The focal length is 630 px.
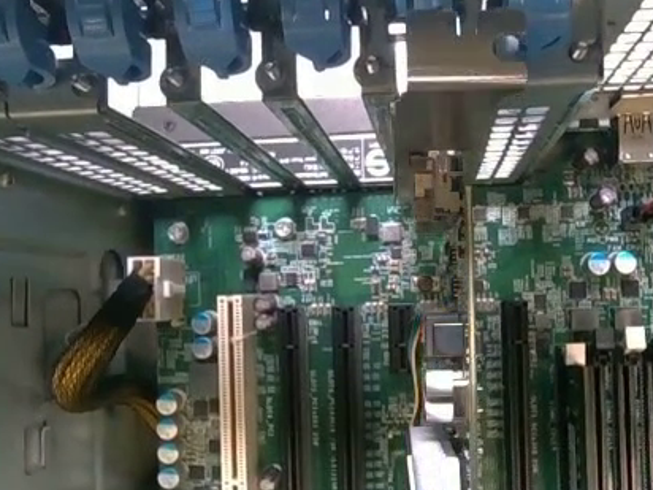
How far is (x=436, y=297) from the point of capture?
23.0cm

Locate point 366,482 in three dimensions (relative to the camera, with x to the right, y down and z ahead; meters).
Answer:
(0.015, 0.089, 0.228)

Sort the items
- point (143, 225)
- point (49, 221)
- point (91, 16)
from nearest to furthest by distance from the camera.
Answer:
1. point (91, 16)
2. point (49, 221)
3. point (143, 225)

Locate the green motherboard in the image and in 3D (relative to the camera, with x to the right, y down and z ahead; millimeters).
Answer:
[357, 257], at (12, 5, 237)

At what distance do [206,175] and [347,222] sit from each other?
0.057 meters

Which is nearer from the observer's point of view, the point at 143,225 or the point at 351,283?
the point at 351,283

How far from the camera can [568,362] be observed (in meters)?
0.201

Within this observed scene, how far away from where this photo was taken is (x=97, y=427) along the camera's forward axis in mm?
219

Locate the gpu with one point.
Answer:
(455, 384)

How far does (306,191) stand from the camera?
24.1cm

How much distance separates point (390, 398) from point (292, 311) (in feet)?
0.161

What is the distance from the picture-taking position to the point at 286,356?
0.765 feet

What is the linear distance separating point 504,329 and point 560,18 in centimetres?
13.3

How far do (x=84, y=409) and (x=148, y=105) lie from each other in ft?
0.348

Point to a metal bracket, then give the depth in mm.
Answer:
[492, 75], 116 mm

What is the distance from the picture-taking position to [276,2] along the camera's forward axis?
0.408ft

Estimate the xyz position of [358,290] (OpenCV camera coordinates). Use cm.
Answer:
(1.3, 1.7, 23.5)

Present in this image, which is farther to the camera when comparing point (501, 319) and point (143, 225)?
point (143, 225)

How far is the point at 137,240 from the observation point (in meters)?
0.252

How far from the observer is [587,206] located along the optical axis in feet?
0.729
